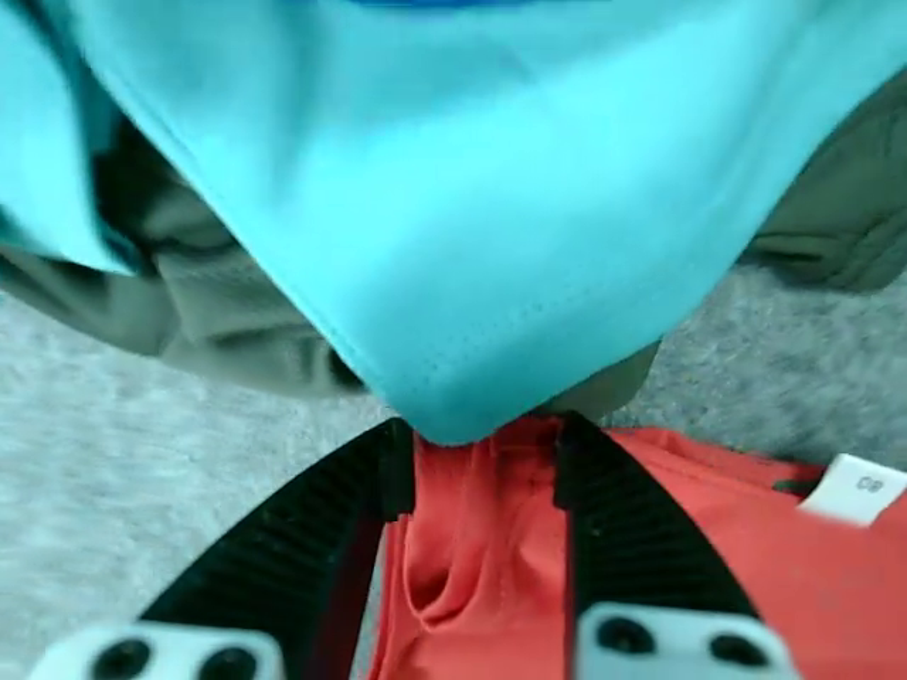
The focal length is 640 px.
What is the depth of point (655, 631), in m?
0.07
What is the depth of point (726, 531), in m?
0.14
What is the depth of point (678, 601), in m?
0.08
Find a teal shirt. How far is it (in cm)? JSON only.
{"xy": [469, 184], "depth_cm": 8.3}
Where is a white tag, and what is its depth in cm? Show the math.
Location: (856, 489)
Endpoints: (820, 480), (892, 503)
Size in the image = sqrt((892 - 820)^2 + (503 - 480)^2) = 76 px
True size: about 1.5 cm
Depth = focal length * true size / size in the image = 640 * 1.5 / 76 = 12.6 cm
